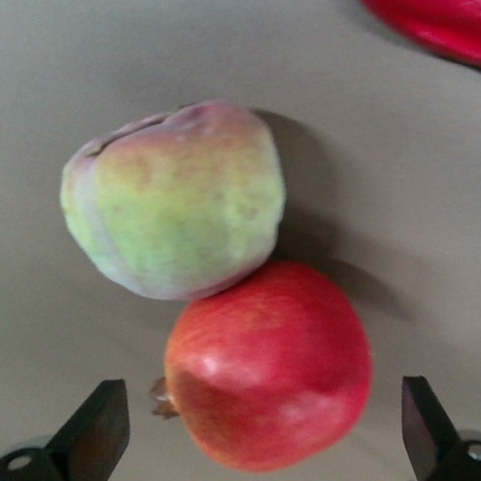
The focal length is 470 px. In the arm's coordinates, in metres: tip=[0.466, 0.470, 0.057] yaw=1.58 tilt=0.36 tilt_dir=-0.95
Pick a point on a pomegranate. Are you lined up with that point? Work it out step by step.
Pomegranate: pixel (267, 380)
Spot straight below the gripper: (265, 388)
Error right in the image ~ 0.004 m
Error up in the image ~ 0.010 m
Image right, in the arm's axes = (cos(yaw), sin(yaw)) = (cos(1.58), sin(1.58)) = (-0.009, 1.000)
Image up, in the arm's axes = (-sin(yaw), cos(yaw)) = (-1.000, -0.009)
Move = error right * image right + error up * image up = 0.004 * (-0.009, 1.000) + 0.010 * (-1.000, -0.009) = (-0.010, 0.004) m
New position = tip + move = (0.466, 0.470) + (-0.010, 0.004) = (0.456, 0.474) m
Length of the move = sqrt((-0.010)**2 + 0.004**2) = 0.011 m
Lined up (within 0.02 m)? 0.011 < 0.02, so yes
